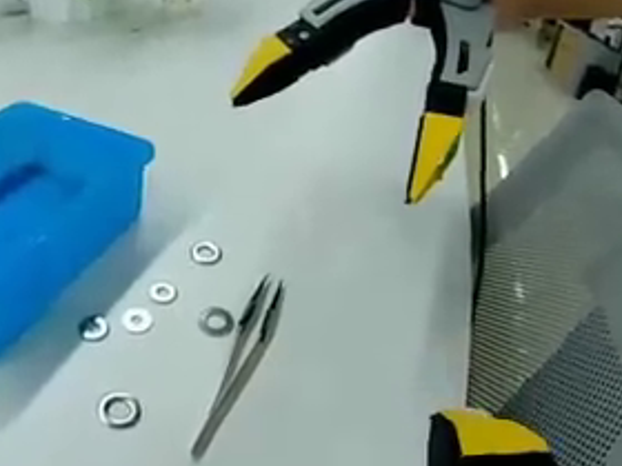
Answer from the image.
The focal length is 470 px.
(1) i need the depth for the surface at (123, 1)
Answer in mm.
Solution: Around 762 millimetres.
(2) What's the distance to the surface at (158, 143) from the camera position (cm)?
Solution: Roughly 37.8 centimetres from the viewpoint.
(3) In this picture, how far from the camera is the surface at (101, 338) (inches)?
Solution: Somewhere near 8.5 inches.
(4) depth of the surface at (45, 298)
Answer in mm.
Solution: Approximately 211 millimetres.
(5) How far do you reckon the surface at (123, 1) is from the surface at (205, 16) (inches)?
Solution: It comes to 7.0 inches.
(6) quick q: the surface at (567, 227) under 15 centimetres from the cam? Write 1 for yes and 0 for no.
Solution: 0
